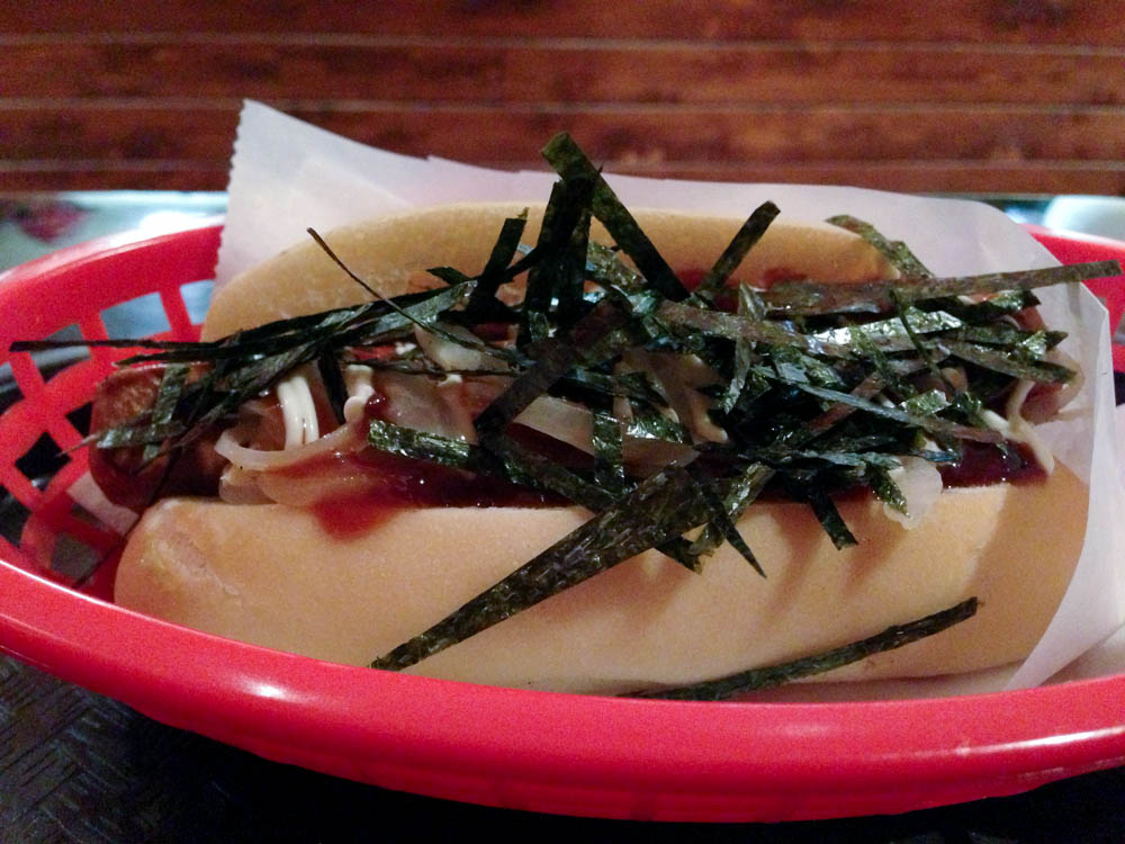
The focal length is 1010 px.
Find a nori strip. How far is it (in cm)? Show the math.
Location: (813, 662)
Edge pixels: (621, 696), (975, 611)
Size in pixels = sqrt((975 - 621)^2 + (696 - 611)^2) = 364 px
Actual size ≈ 5.5 cm
Distance from the camera = focal length * actual size / size in pixels = 1010 * 5.5 / 364 = 15.3 cm
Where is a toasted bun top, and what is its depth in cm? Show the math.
Location: (473, 242)
Edge pixels: (219, 293), (878, 253)
Size in pixels = sqrt((878 - 219)^2 + (293 - 253)^2) = 660 px
Actual size ≈ 11.5 cm
Distance from the camera = focal length * actual size / size in pixels = 1010 * 11.5 / 660 = 17.6 cm
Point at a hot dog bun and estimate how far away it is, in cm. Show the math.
Location: (636, 595)
Edge pixels: (156, 508), (1068, 568)
Size in pixels = sqrt((1068 - 156)^2 + (568 - 508)^2) = 914 px
Actual size ≈ 13.9 cm
Distance from the camera = focal length * actual size / size in pixels = 1010 * 13.9 / 914 = 15.4 cm
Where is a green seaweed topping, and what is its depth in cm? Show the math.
Location: (650, 427)
Edge pixels: (12, 348), (1068, 371)
Size in pixels = sqrt((1068 - 12)^2 + (371 - 348)^2) = 1056 px
Actual size ≈ 16.3 cm
Distance from the camera = focal length * actual size / size in pixels = 1010 * 16.3 / 1056 = 15.6 cm
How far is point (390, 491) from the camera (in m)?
0.154
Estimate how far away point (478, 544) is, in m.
0.151
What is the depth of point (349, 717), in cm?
10.8
